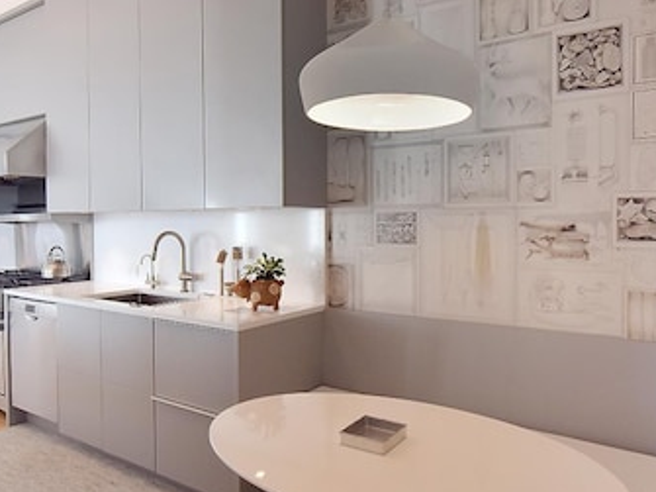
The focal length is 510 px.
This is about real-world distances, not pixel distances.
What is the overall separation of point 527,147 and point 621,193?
412mm

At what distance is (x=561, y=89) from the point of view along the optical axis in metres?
2.00

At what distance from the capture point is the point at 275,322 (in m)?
2.43

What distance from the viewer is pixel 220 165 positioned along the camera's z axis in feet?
8.65

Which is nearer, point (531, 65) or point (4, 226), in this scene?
point (531, 65)

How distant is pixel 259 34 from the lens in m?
2.44

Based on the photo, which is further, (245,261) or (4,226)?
(4,226)

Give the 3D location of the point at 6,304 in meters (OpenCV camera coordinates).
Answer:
(-2.06, 0.37, 3.49)

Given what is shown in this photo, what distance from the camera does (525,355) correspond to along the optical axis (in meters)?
2.08

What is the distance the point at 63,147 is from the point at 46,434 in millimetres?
1837

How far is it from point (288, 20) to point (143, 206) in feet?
4.47

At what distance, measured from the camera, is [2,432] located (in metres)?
3.42

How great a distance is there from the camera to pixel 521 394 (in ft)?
6.83

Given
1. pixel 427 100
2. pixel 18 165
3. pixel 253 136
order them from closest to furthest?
1. pixel 427 100
2. pixel 253 136
3. pixel 18 165

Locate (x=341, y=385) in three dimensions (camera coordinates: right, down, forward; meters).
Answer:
(0.08, 0.69, 2.61)

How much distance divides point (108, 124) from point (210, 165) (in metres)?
0.97

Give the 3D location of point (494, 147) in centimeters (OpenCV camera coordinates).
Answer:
(73, -43, 218)

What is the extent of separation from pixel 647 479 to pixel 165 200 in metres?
2.53

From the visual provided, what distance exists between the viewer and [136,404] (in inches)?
107

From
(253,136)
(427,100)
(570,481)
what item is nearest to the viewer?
(570,481)

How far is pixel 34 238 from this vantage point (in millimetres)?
4461

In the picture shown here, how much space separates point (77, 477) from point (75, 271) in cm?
179

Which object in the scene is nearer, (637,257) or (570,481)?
(570,481)
